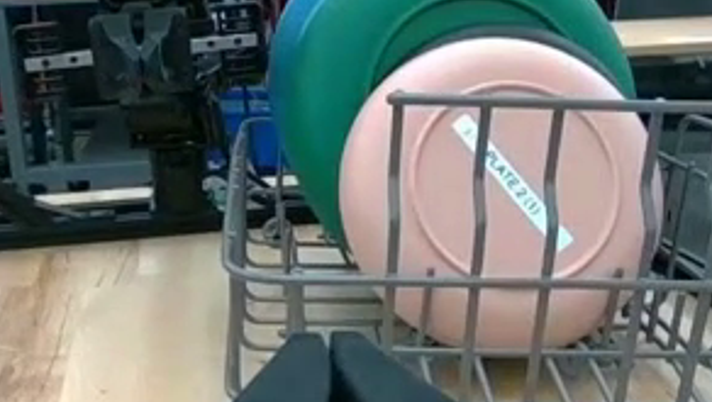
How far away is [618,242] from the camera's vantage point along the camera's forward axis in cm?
44.0

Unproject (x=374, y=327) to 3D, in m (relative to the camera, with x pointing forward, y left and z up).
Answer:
(0.535, -0.011, -0.085)

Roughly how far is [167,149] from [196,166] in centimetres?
3.2

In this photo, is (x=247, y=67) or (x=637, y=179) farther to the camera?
(x=247, y=67)

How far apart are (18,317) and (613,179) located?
0.418 metres

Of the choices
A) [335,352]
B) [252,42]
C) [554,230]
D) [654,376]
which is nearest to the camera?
[335,352]

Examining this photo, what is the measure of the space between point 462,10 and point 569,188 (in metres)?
0.154

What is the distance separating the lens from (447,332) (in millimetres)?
446

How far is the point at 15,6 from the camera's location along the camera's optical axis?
7.396ft

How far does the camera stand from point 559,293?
43.0cm

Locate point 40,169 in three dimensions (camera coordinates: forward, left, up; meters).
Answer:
(2.455, 1.021, 0.103)

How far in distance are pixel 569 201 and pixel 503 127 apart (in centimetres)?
5.3

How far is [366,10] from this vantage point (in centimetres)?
53.9

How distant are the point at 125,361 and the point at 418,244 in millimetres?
209

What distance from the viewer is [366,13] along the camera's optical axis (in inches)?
21.19

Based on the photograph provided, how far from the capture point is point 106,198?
2.789 ft

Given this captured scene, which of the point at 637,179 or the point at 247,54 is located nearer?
the point at 637,179

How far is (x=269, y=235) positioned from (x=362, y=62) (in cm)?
22.5

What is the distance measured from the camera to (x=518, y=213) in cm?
44.0

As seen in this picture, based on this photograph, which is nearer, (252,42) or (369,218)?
(369,218)

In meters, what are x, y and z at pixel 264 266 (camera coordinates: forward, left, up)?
(0.651, 0.077, -0.055)

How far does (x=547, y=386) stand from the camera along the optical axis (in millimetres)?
477

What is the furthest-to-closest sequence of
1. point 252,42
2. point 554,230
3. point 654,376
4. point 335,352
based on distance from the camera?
point 252,42 > point 654,376 > point 554,230 > point 335,352
